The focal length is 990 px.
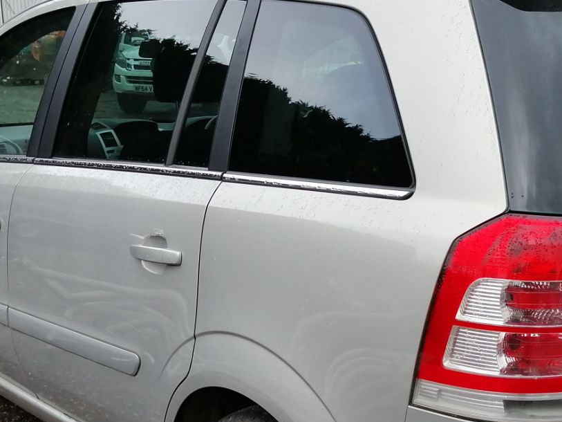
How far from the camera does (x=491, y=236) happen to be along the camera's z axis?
1.90 metres

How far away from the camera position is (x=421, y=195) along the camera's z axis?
2054 millimetres

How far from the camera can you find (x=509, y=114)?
6.45ft

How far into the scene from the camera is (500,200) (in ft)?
6.31

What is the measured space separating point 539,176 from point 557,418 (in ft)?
1.56

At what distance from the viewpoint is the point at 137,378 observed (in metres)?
2.86

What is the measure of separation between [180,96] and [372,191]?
884 millimetres

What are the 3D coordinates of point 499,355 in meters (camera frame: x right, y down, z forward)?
(0.42, 0.28, 1.87)

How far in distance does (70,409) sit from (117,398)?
386 millimetres

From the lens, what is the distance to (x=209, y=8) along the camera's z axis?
9.37 feet

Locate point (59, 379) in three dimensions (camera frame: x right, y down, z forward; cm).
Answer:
(-71, 55, 331)

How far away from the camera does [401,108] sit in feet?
7.05

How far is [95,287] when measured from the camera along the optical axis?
2998mm

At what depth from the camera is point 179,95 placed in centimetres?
286

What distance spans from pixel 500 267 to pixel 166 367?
3.75 feet

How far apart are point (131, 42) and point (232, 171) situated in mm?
849

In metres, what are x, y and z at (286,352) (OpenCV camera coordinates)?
(0.01, 0.32, 2.26)
